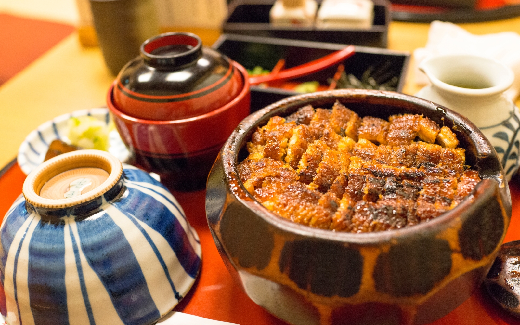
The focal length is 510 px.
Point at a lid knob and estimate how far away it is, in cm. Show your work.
Pixel: (172, 49)
Edge pixels: (141, 52), (201, 46)
Apparent span = √((201 − 141)² + (52 − 46)²) = 60 px
Physical span ≈ 4.8 cm
Distance = focal length × physical span / apparent span = 510 × 4.8 / 60 = 40.8 cm
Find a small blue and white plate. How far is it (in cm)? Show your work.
Pixel: (61, 132)
Edge pixels: (18, 149), (116, 130)
Apparent span = √((116 − 18)² + (149 − 130)²) = 100 px
Physical span ≈ 9.3 cm
Distance = focal length × physical span / apparent span = 510 × 9.3 / 100 = 47.4 cm
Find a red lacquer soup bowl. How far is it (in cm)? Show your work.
Pixel: (182, 139)
Edge pixels: (131, 152), (248, 114)
Apparent span = √((248 − 131)² + (152 − 114)²) = 123 px
Physical span ≈ 9.6 cm
Distance = focal length × physical span / apparent span = 510 × 9.6 / 123 = 39.8 cm
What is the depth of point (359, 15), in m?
0.621
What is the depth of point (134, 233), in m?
0.329
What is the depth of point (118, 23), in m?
0.562
